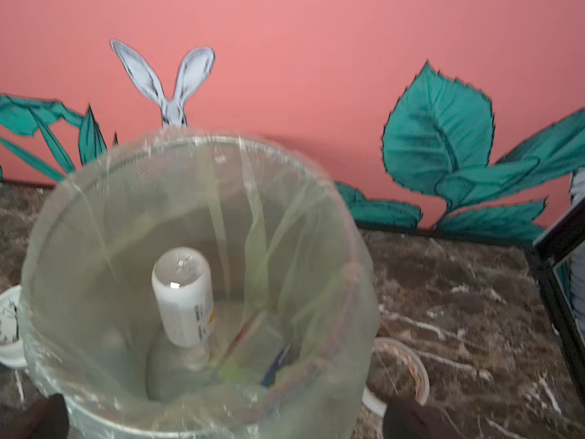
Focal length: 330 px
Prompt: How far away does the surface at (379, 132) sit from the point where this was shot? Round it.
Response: 56 centimeters.

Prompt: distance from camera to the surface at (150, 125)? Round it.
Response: 57 centimeters.

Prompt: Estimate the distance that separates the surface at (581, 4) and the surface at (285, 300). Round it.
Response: 45 centimeters.

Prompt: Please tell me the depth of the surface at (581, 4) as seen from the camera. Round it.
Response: 44 centimeters.

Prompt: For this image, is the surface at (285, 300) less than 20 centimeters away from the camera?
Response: No.

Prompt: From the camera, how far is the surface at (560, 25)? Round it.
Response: 45 centimeters.

